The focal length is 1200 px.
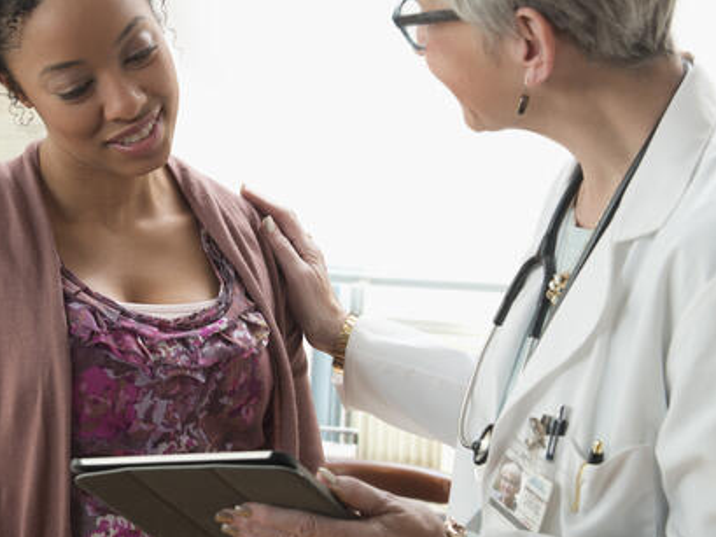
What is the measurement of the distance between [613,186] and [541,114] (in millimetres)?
106

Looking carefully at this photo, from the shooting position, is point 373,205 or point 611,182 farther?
point 373,205

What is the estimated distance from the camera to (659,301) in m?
1.01

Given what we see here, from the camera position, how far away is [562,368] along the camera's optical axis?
109 centimetres

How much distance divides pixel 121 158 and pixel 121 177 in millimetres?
94

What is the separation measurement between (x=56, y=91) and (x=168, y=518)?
491 millimetres

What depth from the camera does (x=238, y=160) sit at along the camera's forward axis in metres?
3.38

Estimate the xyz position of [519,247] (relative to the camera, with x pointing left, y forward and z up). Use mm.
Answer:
(-405, 3069, 52)

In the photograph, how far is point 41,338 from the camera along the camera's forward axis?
3.91 ft

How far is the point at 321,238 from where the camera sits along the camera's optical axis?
3.29 m

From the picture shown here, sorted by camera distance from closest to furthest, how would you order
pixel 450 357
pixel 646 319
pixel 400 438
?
pixel 646 319 → pixel 450 357 → pixel 400 438

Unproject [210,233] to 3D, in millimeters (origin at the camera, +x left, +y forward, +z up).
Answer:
(179, 1453, 43)

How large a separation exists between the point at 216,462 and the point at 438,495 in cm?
134

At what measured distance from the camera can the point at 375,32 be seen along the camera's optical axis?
324 cm

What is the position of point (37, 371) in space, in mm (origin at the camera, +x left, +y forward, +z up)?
(321, 1180, -103)

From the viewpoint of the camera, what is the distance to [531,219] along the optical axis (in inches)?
120

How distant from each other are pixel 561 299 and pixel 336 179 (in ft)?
7.01

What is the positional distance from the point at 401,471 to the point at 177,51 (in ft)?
5.25

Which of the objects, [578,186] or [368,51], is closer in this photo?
[578,186]

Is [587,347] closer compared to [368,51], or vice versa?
[587,347]

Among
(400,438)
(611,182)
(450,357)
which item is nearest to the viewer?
(611,182)

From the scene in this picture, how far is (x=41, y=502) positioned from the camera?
3.87 ft

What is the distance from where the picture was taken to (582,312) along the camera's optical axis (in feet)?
3.60
